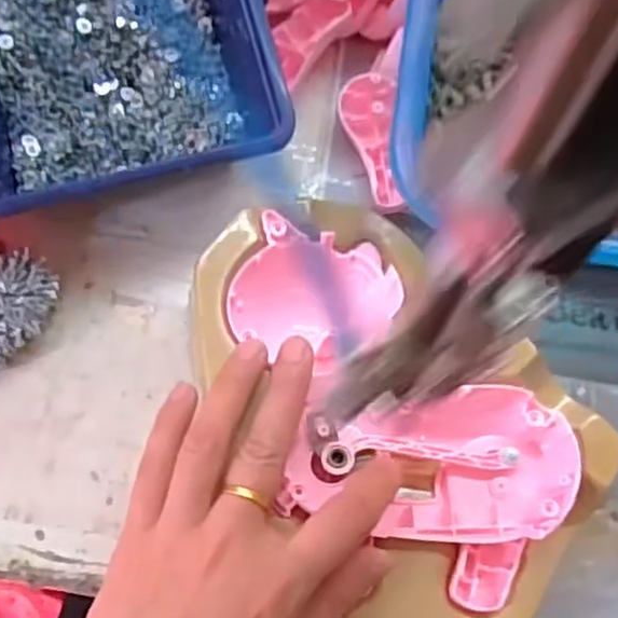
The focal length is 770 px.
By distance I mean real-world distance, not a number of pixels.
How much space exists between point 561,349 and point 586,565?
4.09 inches

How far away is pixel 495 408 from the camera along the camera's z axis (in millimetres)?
329

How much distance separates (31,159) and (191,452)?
0.579 feet

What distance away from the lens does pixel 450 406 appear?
33.1 cm

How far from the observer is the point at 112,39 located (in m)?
0.384

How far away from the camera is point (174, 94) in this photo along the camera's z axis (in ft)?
1.252

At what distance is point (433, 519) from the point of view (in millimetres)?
312

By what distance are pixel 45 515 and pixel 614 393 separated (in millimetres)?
268

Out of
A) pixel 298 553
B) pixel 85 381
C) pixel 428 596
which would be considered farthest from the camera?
pixel 85 381

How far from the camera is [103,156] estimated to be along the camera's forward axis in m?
0.367

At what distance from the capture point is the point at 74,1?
38.4 cm

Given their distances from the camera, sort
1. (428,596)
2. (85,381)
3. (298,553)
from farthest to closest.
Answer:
(85,381) → (428,596) → (298,553)

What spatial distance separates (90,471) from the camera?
0.338 metres

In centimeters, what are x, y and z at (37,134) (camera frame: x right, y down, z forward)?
(-13.1, -8.3, 37.0)

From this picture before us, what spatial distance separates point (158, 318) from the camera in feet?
1.188

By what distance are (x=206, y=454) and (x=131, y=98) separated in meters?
0.196

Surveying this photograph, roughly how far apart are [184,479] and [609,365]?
0.732ft

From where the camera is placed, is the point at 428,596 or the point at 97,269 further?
the point at 97,269

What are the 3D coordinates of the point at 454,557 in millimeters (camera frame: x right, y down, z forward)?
(59, 102, 311)

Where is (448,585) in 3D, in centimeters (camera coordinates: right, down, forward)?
(5.6, 11.1, 30.6)

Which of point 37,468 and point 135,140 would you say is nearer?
point 37,468

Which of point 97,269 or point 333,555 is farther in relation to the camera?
point 97,269

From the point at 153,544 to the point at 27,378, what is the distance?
0.124m
